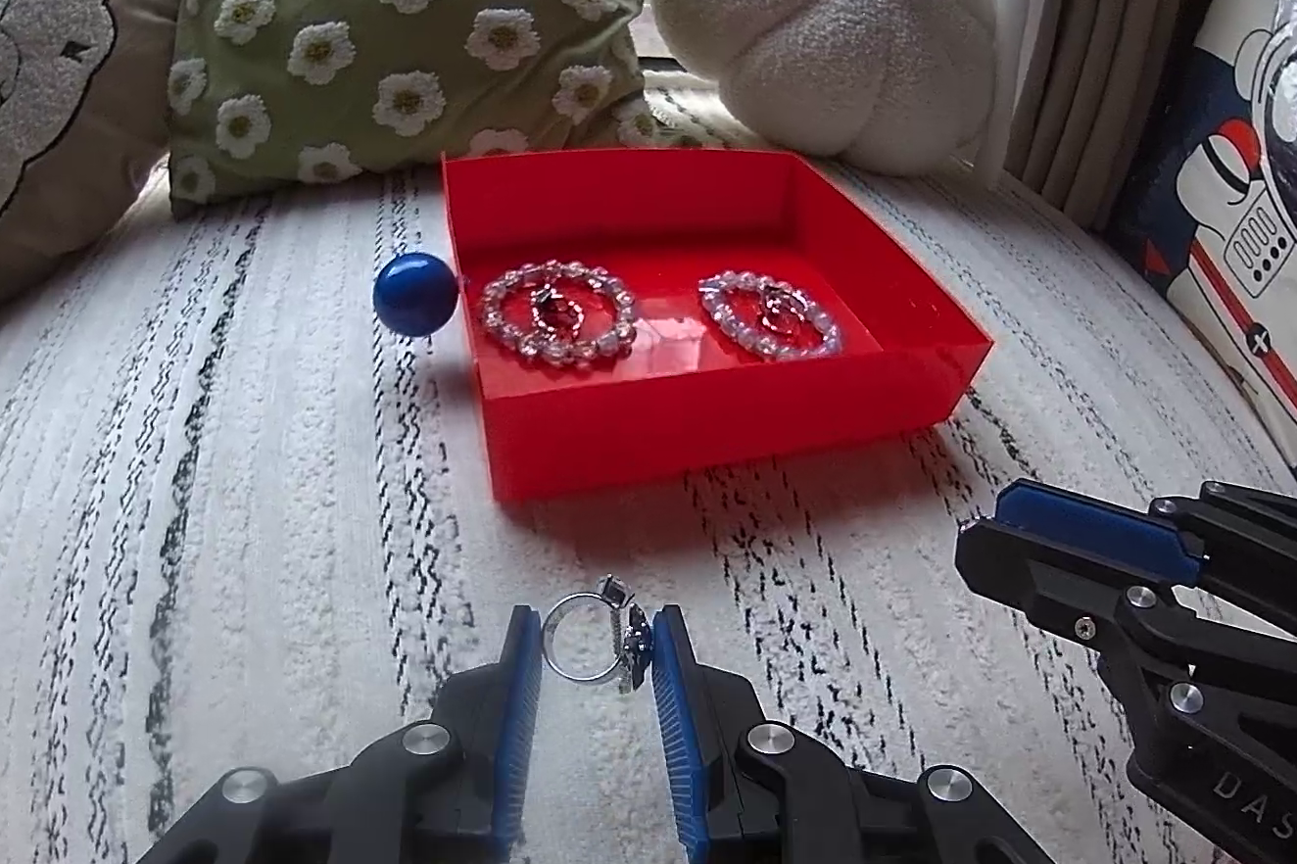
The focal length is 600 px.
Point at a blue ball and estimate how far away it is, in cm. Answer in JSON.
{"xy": [414, 292], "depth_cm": 21.1}
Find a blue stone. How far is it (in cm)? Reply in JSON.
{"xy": [633, 638], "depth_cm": 11.8}
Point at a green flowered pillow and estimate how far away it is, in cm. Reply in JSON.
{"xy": [412, 1], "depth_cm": 28.0}
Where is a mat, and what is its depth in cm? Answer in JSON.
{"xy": [197, 510], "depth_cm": 19.4}
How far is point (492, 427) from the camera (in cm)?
16.7
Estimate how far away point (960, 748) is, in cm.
15.0
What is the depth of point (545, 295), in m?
0.253
